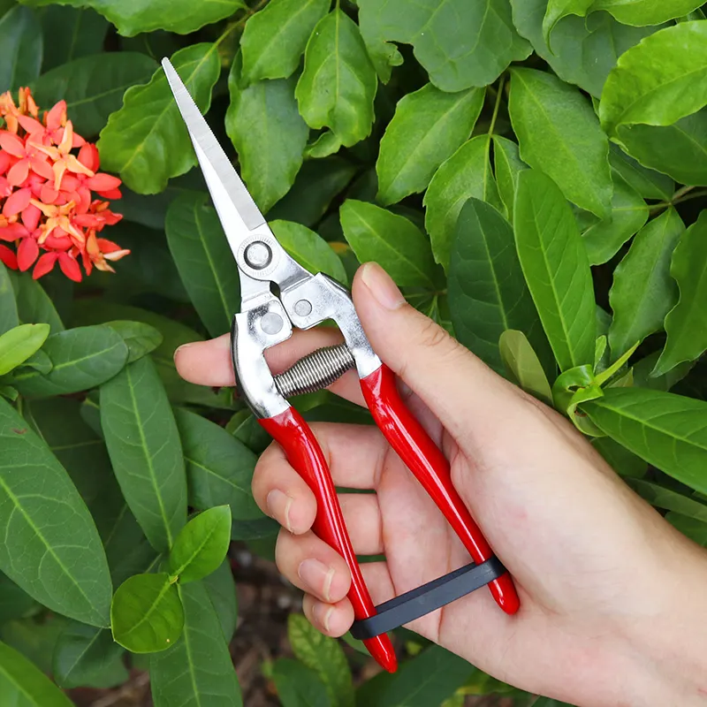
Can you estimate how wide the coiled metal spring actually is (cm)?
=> 1.1 centimeters
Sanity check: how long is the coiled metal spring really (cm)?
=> 2.4 centimeters
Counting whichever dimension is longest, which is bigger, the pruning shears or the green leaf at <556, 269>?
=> the pruning shears
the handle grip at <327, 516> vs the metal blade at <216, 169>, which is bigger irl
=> the handle grip
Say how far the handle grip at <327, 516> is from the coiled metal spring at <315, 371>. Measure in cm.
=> 4.5 centimeters
